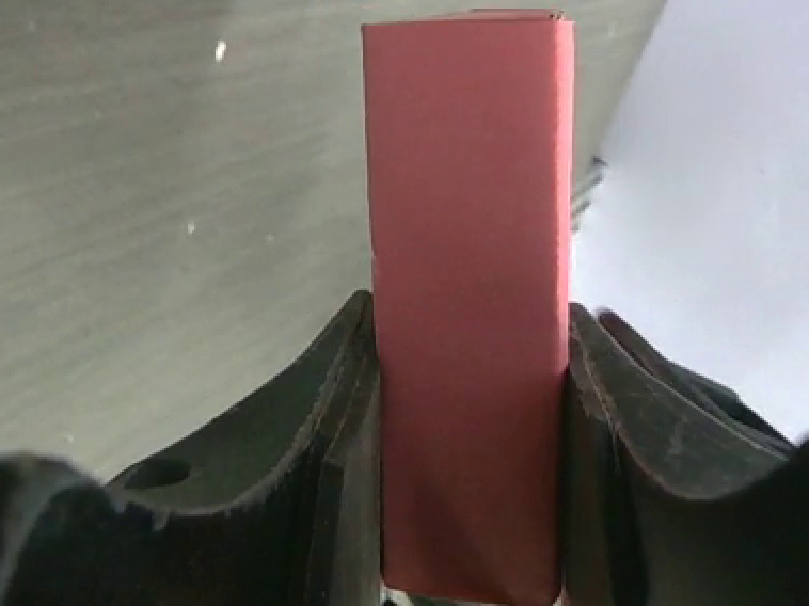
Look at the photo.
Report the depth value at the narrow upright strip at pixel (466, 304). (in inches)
approximately 4 inches
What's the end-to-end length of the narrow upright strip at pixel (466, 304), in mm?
approximately 76 millimeters
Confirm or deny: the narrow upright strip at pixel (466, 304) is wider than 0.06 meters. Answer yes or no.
no
